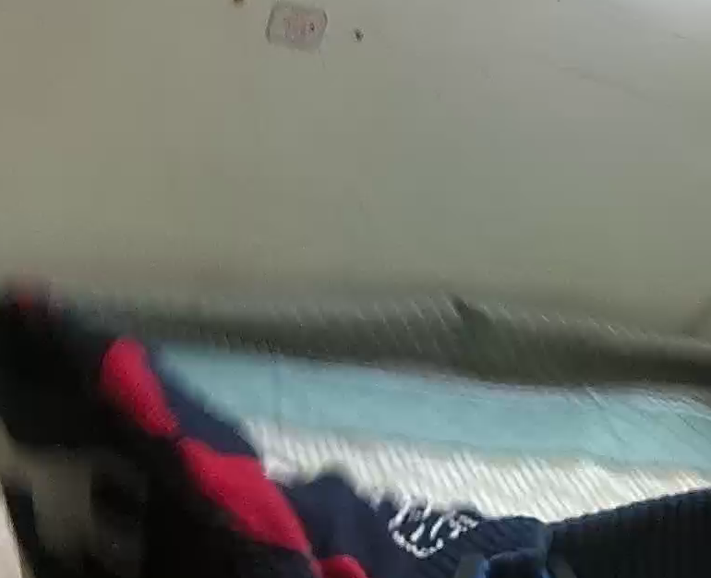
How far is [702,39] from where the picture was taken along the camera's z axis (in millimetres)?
442

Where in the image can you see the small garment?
(415, 526)

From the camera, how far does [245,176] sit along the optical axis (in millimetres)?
440

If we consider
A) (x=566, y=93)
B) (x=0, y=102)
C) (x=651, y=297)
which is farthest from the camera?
(x=651, y=297)

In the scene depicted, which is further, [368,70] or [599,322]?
[599,322]

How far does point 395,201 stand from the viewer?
465 mm

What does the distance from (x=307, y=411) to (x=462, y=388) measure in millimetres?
122

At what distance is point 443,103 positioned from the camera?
44.2 cm

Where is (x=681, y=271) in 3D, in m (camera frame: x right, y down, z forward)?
(0.267, -0.021, 0.525)

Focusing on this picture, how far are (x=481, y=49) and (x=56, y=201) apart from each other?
0.289 m

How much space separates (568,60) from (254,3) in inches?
8.28

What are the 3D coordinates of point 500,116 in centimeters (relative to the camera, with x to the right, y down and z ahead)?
(9.3, -11.9, 45.1)

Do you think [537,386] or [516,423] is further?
[537,386]

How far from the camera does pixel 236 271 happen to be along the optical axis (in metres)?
0.463

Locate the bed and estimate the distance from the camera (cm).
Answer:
(467,414), 43.2 cm

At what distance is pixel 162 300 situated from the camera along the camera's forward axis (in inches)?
17.62

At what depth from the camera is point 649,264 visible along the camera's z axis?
1.696 ft

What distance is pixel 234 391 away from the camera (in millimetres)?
403

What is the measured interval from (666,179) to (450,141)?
0.580 feet
